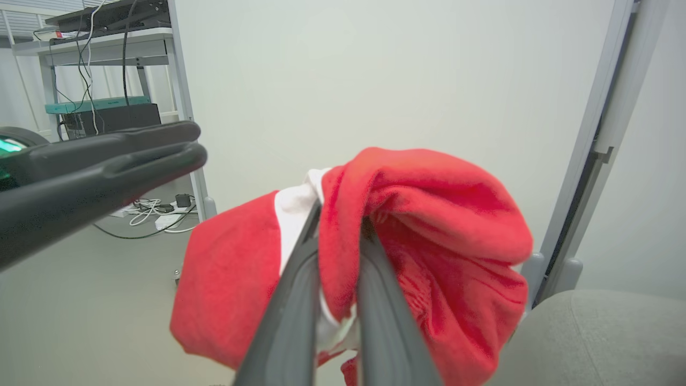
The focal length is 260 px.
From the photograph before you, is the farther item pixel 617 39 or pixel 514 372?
pixel 617 39

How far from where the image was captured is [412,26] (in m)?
0.520

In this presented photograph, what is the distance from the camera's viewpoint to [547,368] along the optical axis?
308 millimetres

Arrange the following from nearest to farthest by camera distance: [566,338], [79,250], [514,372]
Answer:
[566,338] → [514,372] → [79,250]

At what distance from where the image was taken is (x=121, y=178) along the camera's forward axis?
100mm

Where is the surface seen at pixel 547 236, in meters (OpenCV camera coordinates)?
(0.475, 0.103, 0.585)

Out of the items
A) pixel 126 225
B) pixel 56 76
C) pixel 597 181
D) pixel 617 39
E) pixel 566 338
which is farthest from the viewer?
pixel 56 76

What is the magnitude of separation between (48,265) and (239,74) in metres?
1.021

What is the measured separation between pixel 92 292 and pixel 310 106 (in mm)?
895

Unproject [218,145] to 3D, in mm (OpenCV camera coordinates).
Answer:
(-366, -140, 792)

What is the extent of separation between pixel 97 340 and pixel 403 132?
3.057 ft

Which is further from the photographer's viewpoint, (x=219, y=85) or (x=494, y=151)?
(x=219, y=85)

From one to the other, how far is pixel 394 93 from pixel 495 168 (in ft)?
0.905

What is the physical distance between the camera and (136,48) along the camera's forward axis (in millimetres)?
934

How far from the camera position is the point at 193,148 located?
0.434 ft

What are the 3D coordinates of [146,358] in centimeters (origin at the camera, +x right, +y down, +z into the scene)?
(-46.2, 40.0, 60.6)

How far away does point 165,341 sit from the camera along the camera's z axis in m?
0.651

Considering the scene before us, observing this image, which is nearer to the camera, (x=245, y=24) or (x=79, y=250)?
(x=245, y=24)

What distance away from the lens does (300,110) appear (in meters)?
0.665

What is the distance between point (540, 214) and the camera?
0.571 metres

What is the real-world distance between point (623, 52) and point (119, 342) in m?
1.260

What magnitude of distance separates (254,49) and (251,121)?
182 millimetres

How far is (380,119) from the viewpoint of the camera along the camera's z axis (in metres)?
0.609
